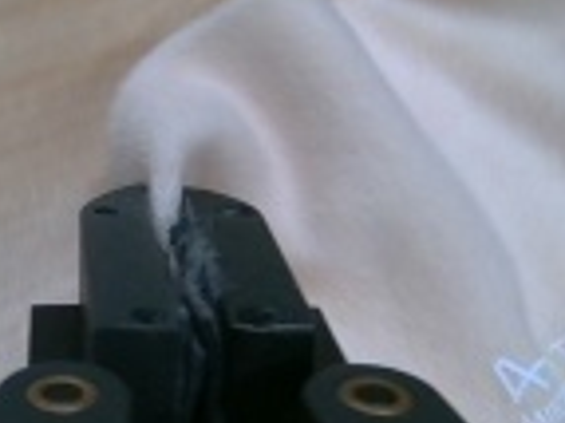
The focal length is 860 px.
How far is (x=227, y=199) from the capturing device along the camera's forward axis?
0.10 metres

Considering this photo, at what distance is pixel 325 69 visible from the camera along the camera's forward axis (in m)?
0.12

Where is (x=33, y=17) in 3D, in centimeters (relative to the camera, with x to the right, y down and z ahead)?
(-3.9, -3.1, 13.3)

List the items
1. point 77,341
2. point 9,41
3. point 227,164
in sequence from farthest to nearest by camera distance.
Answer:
point 9,41, point 227,164, point 77,341

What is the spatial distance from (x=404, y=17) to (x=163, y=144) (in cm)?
5.3

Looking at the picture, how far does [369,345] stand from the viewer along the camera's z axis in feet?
0.34

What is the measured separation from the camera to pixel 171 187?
102 mm

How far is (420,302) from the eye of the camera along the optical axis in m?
0.11

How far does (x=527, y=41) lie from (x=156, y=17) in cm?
5.6

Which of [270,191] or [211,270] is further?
[270,191]

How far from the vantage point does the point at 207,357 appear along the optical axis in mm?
83

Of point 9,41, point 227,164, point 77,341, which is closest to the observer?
point 77,341

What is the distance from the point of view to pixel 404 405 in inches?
2.98

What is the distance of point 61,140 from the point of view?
0.409ft

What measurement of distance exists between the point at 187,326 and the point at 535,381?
4.5 centimetres

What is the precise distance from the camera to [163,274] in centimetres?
8.7

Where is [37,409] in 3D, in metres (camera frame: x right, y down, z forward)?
(-0.020, 0.016, 0.069)

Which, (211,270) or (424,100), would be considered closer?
(211,270)

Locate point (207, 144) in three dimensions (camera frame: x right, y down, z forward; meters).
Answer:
(-0.010, -0.008, 0.110)

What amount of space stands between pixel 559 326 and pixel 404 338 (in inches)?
0.75

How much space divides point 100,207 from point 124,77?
36 mm

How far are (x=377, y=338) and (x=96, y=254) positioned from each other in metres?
0.04
